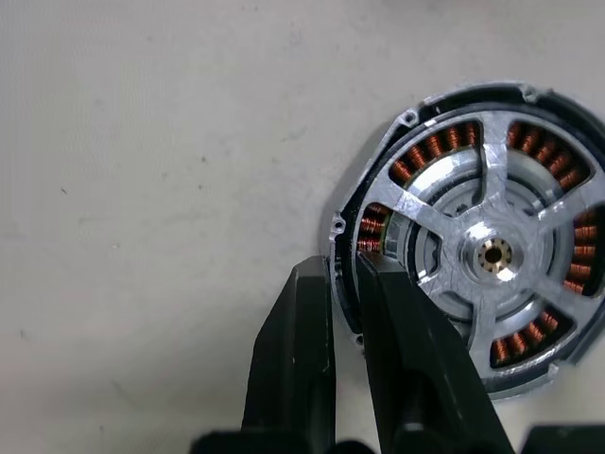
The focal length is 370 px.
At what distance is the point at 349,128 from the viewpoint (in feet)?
0.403

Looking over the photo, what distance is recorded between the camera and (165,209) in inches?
4.27

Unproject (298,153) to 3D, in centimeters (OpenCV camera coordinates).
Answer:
(0.0, -2.4, 11.9)

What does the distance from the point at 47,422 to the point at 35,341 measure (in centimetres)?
2.3

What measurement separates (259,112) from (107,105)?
4.2 centimetres

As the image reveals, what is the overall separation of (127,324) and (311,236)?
61 mm

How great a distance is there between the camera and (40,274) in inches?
3.95

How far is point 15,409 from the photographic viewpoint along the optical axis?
101 mm

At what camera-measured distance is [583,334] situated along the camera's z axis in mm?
110

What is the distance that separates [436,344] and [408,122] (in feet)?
0.218

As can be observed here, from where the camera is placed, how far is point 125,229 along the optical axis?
0.106 meters

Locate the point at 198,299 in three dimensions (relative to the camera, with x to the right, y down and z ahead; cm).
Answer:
(-3.0, 2.1, 11.3)

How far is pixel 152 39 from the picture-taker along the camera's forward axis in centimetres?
10.3

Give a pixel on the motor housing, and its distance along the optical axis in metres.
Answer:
(429,148), 0.106 metres

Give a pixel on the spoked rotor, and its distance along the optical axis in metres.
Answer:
(492, 253), 0.106 metres

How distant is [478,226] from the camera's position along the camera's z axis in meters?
0.105
